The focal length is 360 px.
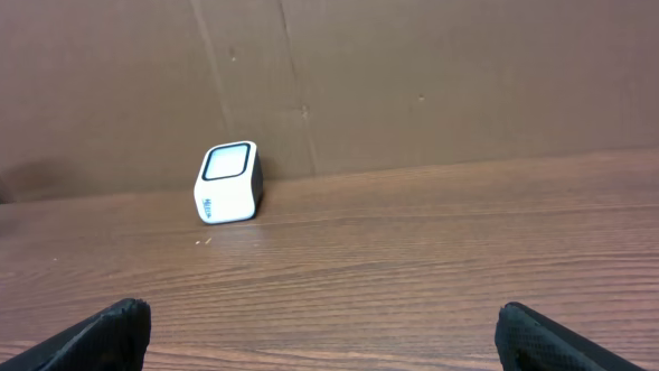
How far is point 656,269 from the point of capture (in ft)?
1.083

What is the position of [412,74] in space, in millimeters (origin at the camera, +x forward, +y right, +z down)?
(552, 126, -168)

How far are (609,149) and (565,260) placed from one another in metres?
0.296

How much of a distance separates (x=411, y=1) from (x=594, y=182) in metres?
0.347

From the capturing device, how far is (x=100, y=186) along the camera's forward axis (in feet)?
2.573

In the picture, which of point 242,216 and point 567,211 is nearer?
point 567,211

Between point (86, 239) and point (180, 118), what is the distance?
0.258 m

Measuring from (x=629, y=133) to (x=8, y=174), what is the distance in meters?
1.224

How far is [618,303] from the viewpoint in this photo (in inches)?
11.98

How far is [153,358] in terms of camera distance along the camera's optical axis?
33.5cm

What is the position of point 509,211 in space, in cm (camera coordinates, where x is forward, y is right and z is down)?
(45.4, 22.5, 3.2)

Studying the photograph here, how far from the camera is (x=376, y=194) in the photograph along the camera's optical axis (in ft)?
1.824

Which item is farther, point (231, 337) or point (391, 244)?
point (391, 244)

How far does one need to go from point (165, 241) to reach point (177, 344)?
225mm

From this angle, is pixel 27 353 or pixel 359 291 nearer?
pixel 27 353

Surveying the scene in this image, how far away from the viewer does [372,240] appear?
1.473 feet

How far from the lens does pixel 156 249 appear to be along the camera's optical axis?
1.695 feet

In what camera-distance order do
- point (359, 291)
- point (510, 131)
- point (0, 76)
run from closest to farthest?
point (359, 291)
point (510, 131)
point (0, 76)

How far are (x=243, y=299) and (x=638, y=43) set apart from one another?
1.956 ft

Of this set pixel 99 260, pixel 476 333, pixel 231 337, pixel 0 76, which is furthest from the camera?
pixel 0 76

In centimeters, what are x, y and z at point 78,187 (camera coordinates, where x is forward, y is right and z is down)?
(79.9, -56.1, 0.5)

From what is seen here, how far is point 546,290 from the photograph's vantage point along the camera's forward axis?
32.9 cm

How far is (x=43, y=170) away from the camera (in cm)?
79.8
